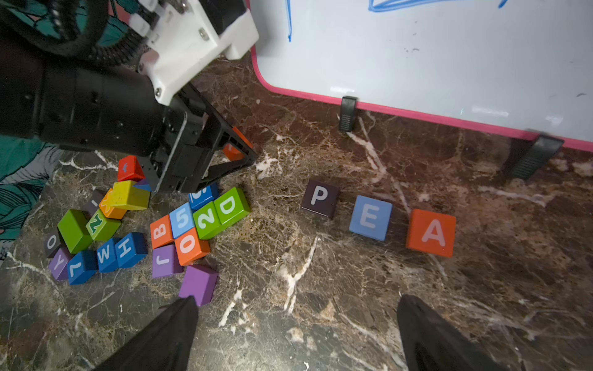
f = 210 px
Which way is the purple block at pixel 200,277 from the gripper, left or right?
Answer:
Left
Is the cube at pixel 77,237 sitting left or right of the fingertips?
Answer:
Left
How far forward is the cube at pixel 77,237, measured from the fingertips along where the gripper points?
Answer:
162 millimetres
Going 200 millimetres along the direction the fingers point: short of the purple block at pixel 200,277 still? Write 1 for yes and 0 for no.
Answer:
0
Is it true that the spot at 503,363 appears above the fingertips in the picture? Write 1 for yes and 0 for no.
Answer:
0
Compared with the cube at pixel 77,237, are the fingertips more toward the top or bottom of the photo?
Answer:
Bottom
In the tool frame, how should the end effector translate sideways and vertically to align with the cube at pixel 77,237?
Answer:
298 millimetres left and 92 millimetres down
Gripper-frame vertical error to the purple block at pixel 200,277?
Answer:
81 millimetres down
